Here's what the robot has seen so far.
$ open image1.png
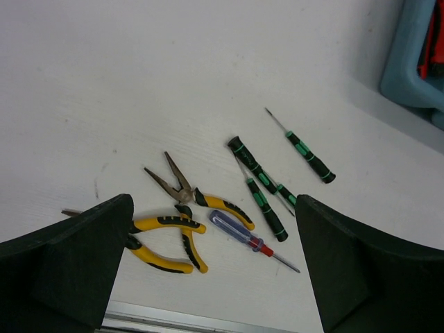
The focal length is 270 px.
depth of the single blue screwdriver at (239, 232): 34.9cm.
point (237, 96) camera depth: 36.3cm.
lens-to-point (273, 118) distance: 37.9cm.
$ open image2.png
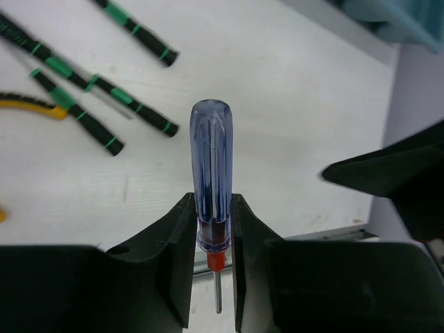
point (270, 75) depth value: 39.1cm.
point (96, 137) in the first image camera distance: 31.1cm.
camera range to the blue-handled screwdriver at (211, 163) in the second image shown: 11.5cm.
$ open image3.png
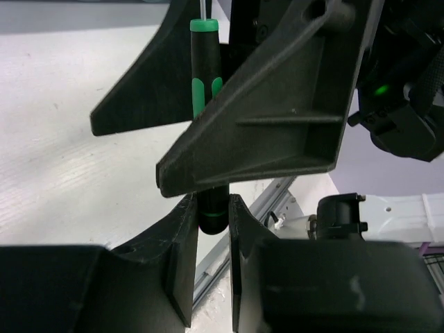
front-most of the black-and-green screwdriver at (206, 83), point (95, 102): The black-and-green screwdriver at (206, 83).
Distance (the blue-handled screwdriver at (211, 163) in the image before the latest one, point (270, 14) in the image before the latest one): 34.3cm.
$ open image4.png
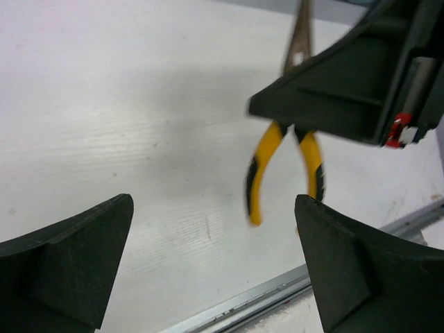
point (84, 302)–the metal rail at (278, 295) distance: 29.3cm.
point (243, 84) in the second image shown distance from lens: 36.4cm.
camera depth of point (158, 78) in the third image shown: 15.1cm.
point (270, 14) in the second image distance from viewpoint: 37.4cm.
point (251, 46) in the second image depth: 36.2cm.
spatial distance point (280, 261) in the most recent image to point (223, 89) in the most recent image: 22.9cm.
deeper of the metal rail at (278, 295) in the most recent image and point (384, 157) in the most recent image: Point (384, 157) in the most recent image.
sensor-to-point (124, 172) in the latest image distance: 26.5cm.
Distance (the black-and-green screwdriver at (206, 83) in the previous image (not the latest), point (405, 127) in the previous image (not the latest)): 16.4cm.
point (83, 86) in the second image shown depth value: 24.8cm.
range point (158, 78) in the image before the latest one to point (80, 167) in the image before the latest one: 20.5cm.
